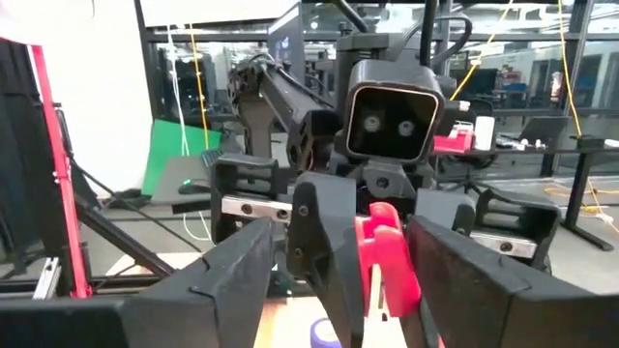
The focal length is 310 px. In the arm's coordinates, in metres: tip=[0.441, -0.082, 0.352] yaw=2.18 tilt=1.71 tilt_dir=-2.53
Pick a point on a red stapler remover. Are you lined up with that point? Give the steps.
Red stapler remover: at (384, 260)
Spot straight below the gripper: (344, 272)
Gap right in the picture: about 0.013 m
Gap up in the picture: about -0.009 m (measured in the arm's xy plane; from this camera angle, the point appears above the landing spot)
Picture right, in the arm's axes = (cos(yaw), sin(yaw)) = (cos(2.18), sin(2.18)) = (-0.572, 0.820)
Picture up, in the arm's axes = (-sin(yaw), cos(yaw)) = (-0.820, -0.572)
Move = gap right * picture right + gap up * picture up = 0.013 * (-0.572, 0.820) + (-0.009) * (-0.820, -0.572) = (0.000, 0.016) m
New position = tip + move = (0.441, -0.082) + (0.000, 0.016) = (0.441, -0.066) m
Length of the move = sqrt(0.000^2 + 0.016^2) = 0.016 m
Lined up (within 0.02 m)? 0.016 < 0.02, so yes
